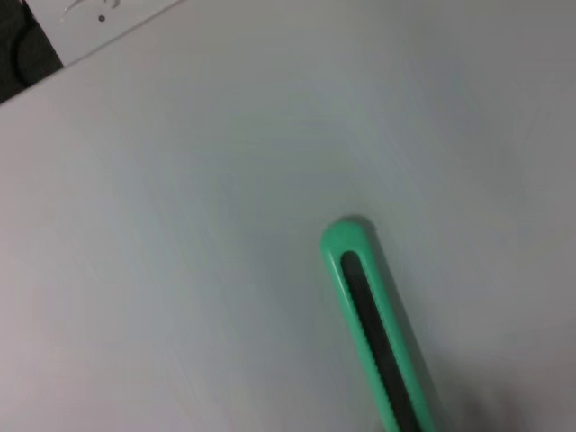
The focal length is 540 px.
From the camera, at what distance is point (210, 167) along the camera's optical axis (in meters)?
0.181

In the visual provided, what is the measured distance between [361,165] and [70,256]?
101mm

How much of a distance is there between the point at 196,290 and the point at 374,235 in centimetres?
6.3

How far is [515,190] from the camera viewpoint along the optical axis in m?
0.184

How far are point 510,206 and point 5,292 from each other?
6.67 inches

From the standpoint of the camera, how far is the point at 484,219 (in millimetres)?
184

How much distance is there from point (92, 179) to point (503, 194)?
13.6 centimetres

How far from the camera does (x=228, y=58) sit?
0.592ft

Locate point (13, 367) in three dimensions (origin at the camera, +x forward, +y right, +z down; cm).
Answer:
(18.1, -9.3, 5.0)

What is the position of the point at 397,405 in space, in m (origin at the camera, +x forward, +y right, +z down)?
(0.176, 0.033, 0.061)

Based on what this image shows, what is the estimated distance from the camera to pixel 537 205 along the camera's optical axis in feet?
0.604

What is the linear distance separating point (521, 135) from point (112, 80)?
13.6 centimetres

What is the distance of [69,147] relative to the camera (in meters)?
0.180

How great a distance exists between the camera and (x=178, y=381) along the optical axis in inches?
7.20

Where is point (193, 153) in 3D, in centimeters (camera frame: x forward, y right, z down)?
(18.1, -3.3, -2.1)

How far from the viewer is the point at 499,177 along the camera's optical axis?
18.3 cm

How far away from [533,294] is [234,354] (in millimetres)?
102

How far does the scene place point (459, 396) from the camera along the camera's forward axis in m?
0.186
